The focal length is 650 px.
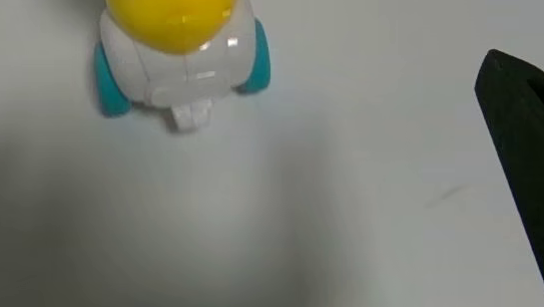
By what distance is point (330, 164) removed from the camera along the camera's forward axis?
0.733 ft

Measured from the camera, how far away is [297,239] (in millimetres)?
213

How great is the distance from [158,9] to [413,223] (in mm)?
105

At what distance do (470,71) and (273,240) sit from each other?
9.4 centimetres

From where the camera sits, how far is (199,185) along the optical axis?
0.216 m

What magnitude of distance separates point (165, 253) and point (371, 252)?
65 millimetres

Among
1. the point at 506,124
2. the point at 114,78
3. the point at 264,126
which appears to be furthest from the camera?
the point at 264,126

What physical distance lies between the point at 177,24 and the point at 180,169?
0.175 ft

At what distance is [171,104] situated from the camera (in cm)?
20.4

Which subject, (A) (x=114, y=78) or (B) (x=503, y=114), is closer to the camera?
(B) (x=503, y=114)

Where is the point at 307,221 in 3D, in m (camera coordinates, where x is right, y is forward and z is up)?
(0.010, 0.215, -0.021)

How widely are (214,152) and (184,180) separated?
14 millimetres

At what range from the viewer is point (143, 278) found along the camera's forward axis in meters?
0.204

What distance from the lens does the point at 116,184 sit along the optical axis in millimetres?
213

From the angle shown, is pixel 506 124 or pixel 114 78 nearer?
pixel 506 124

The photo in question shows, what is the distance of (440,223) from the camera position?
22.0 centimetres

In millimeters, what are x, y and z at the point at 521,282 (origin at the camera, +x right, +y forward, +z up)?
(74, 215, -39)

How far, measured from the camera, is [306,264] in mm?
211

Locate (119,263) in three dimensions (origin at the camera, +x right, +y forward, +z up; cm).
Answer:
(-4.9, 20.4, -3.5)

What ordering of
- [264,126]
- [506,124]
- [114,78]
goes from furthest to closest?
1. [264,126]
2. [114,78]
3. [506,124]

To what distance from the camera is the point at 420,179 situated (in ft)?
0.736

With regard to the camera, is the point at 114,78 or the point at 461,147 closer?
the point at 114,78

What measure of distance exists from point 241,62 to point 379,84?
58mm
